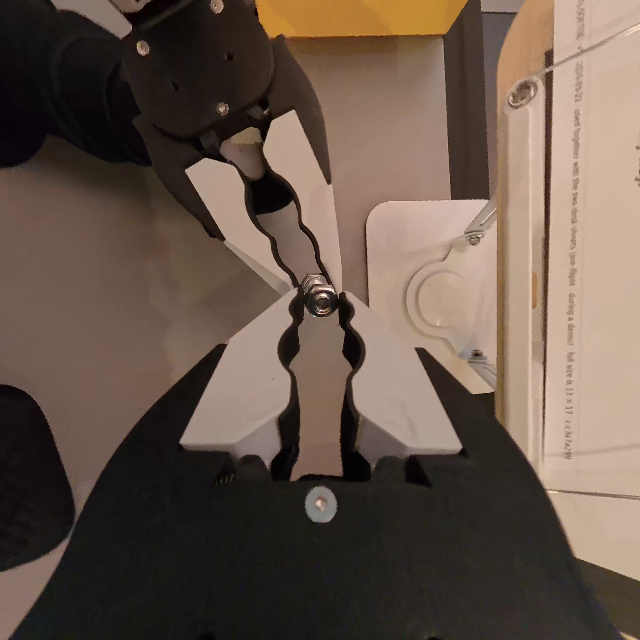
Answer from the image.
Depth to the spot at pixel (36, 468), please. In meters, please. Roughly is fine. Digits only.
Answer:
0.27
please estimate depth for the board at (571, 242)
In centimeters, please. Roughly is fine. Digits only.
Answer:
13
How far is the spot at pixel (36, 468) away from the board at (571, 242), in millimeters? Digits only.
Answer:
472
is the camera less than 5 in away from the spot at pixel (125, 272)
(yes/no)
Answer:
no
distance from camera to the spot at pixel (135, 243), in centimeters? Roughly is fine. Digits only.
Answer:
29
